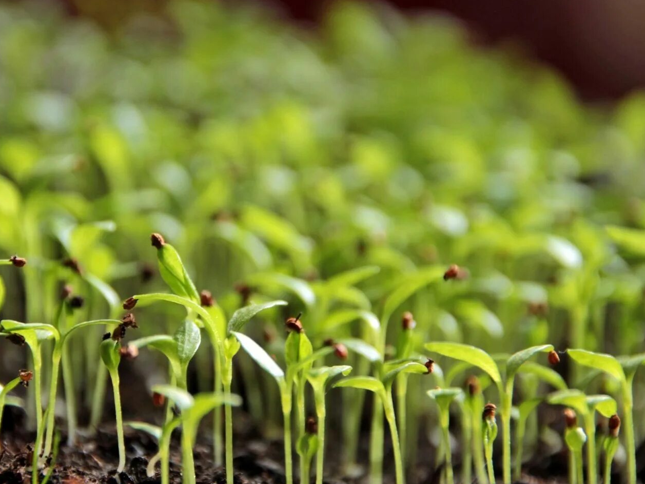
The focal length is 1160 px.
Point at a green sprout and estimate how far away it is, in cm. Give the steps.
Pixel: (497, 379)
Opposite edges: (473, 346), (509, 482)
Size in the image = √((509 - 473)² + (482 - 346)²) = 141 px
Actual size ≈ 2.5 cm
Depth = focal length · actual size / size in the image = 1160 · 2.5 / 141 = 20.6 cm
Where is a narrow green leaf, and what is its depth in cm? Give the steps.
Pixel: (468, 357)
Opposite edges: (427, 343), (500, 373)
Size in the image = √((500 - 427)² + (373 - 343)²) = 79 px
Actual size ≈ 1.4 cm
Depth = focal length · actual size / size in the image = 1160 · 1.4 / 79 = 20.6 cm
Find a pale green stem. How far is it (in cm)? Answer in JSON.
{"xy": [376, 451], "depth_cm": 23.2}
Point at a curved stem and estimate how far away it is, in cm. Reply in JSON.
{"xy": [629, 449], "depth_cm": 21.4}
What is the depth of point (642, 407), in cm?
27.2
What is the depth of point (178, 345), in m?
0.20
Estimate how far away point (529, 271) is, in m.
0.31
